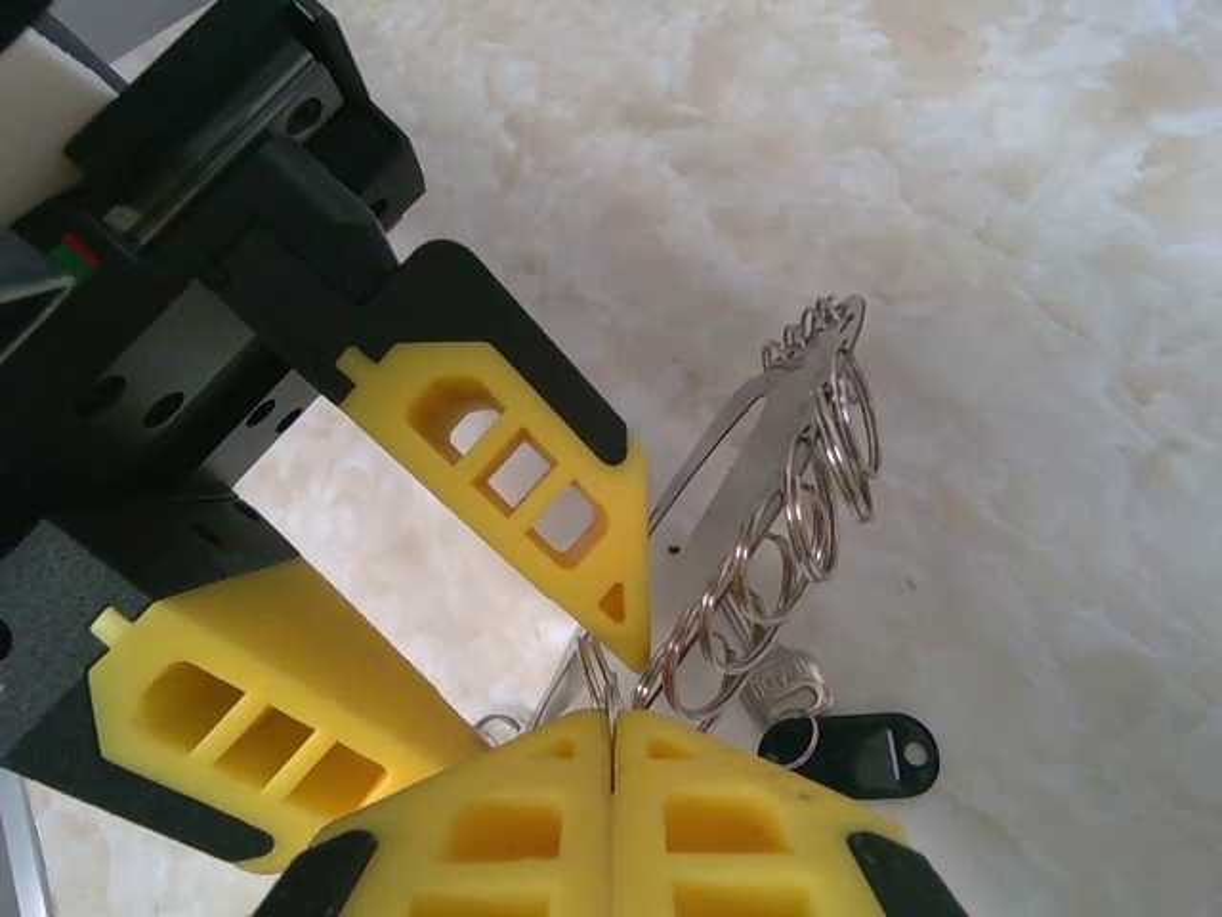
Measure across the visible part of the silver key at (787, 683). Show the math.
Physical span ≈ 2.4 cm
Endpoints: (743, 702), (819, 670)
Span in pixels = √((819 - 743)² + (702 - 670)²) = 82 px
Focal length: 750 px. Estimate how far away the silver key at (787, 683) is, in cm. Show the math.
Depth = focal length × physical span / span in pixels = 750 × 2.4 / 82 = 22.0 cm
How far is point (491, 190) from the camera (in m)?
0.35
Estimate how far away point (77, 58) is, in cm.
10.4
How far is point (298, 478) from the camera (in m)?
0.30
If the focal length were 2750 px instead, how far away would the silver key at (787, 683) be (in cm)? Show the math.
Depth = focal length × physical span / span in pixels = 2750 × 2.4 / 82 = 80.5 cm
